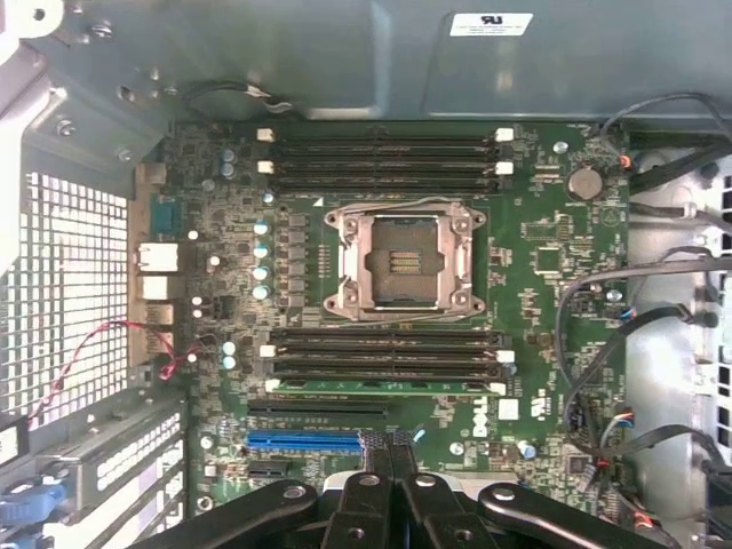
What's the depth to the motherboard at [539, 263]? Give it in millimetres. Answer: 293 mm
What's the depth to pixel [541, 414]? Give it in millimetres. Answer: 293 mm
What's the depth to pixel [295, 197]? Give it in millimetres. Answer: 299 mm
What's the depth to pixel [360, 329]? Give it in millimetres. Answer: 295 mm
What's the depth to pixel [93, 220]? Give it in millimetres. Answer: 234 mm
